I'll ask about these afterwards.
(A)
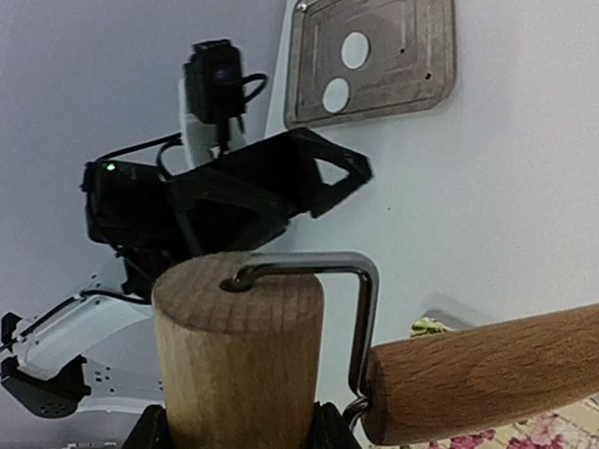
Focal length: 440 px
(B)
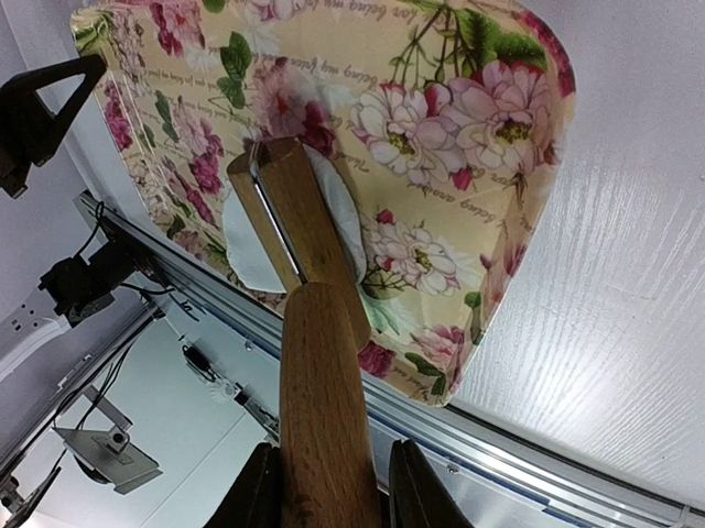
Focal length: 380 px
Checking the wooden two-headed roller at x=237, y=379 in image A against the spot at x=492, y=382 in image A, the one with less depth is the wooden two-headed roller at x=237, y=379 in image A.
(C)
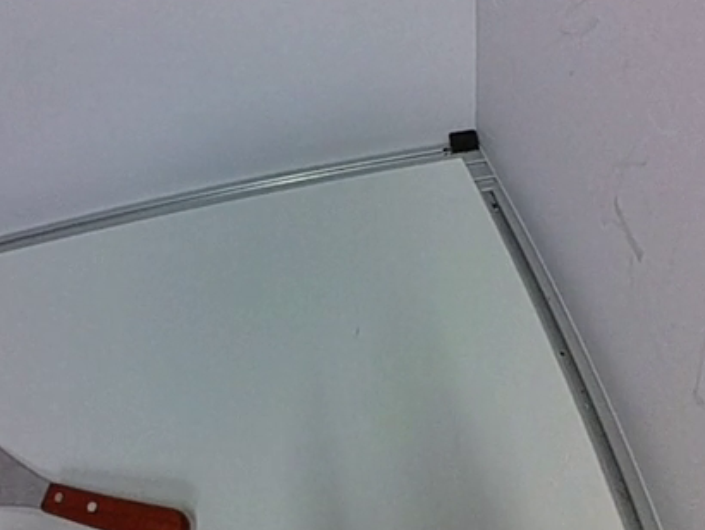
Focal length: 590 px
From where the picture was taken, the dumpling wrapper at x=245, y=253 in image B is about 6.7 inches away.
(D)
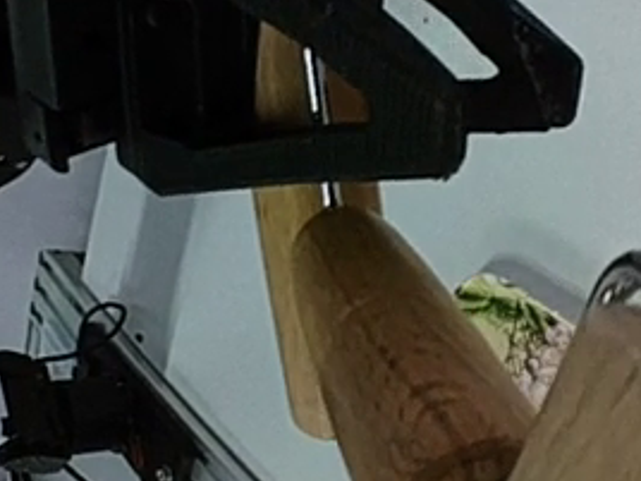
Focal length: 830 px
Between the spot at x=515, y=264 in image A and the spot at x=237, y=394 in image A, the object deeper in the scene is the spot at x=515, y=264 in image A.
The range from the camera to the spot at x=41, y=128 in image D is 7.2 inches.
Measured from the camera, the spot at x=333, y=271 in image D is 5.7 inches away.
